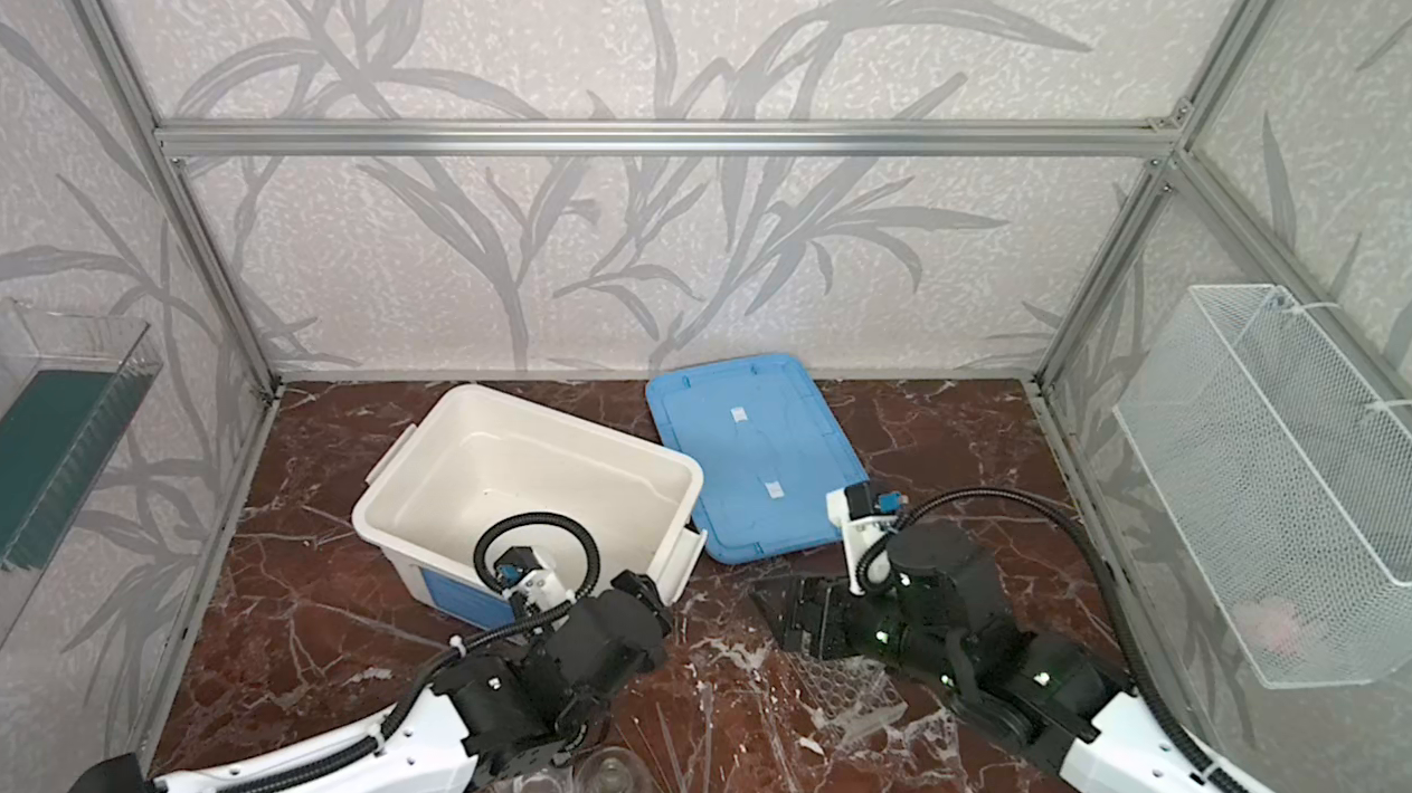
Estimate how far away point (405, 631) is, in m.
0.97
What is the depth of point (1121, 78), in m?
0.94
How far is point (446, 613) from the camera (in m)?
0.98
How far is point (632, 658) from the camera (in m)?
0.60
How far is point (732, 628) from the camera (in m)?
0.97
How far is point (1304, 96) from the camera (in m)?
0.83
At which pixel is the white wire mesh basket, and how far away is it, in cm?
(1344, 560), 63.0 cm
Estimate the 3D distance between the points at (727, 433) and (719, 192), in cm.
32.9
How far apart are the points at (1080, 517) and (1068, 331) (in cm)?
28.6
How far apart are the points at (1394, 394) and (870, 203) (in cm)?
56.5
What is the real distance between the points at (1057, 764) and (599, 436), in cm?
55.5
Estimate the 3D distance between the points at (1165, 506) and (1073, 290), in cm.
43.7
